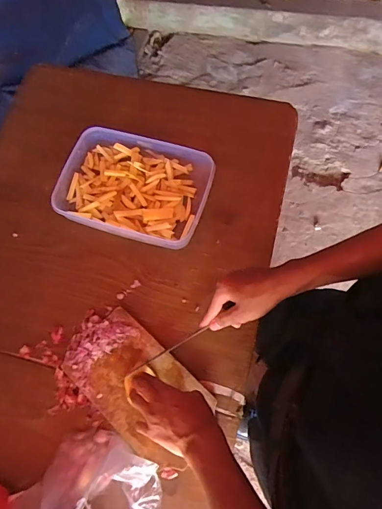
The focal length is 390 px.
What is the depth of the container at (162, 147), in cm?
72.2
